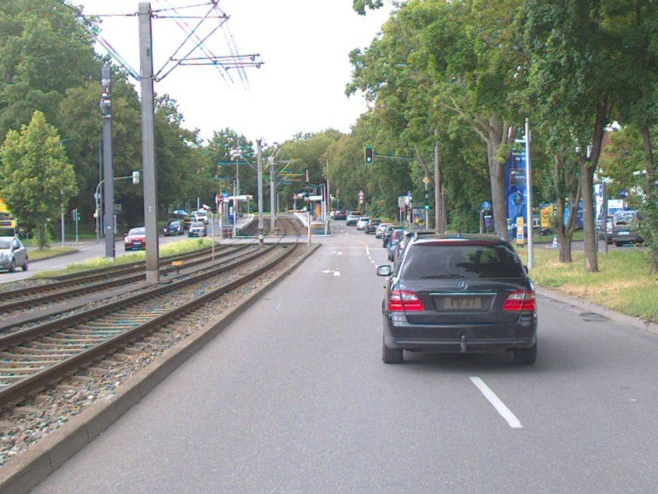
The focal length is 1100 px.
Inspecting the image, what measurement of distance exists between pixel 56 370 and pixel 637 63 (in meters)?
15.2

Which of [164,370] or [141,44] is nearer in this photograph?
[164,370]

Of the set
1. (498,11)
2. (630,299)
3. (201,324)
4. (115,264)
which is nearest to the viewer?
(201,324)

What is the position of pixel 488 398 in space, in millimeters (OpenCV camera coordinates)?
(1492, 1345, 10269)

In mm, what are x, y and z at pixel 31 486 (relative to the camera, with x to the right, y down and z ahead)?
(-1711, 1309, 6474)

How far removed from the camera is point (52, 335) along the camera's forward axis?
16.1 meters

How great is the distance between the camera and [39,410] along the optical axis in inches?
357

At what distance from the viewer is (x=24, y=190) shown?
7862 cm

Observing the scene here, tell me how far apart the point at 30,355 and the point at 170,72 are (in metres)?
18.3

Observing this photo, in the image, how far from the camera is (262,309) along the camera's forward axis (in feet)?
69.7

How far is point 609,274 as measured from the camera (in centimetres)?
2630

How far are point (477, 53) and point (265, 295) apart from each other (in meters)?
7.75

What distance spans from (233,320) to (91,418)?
9886 millimetres

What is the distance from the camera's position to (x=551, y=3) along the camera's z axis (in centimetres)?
2151

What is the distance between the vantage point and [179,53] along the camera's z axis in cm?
3056

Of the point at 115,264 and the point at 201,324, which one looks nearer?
the point at 201,324

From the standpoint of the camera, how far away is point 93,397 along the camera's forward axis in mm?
9445

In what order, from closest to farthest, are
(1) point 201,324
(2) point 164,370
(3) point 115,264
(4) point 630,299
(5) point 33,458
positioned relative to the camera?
1. (5) point 33,458
2. (2) point 164,370
3. (1) point 201,324
4. (4) point 630,299
5. (3) point 115,264

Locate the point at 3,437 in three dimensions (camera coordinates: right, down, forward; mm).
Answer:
(-2309, 1290, 8000)

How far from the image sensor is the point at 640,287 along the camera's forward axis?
70.2 ft

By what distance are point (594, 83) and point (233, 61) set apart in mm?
11051

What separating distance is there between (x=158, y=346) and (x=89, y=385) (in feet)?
11.1

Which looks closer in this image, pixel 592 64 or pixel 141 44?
pixel 592 64
